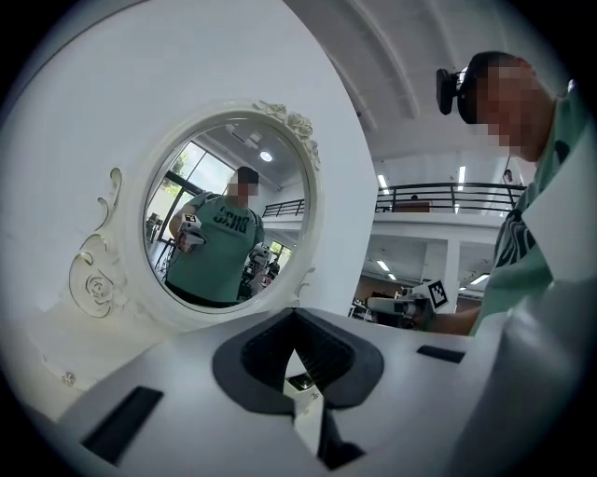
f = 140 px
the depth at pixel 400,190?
Around 284.9 centimeters
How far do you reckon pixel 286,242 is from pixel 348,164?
Around 57.1 centimeters
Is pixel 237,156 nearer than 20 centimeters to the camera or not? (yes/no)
No
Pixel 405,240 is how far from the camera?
Around 242.3 centimeters
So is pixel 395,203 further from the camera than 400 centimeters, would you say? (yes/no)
No
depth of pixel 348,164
Around 68.8 centimeters
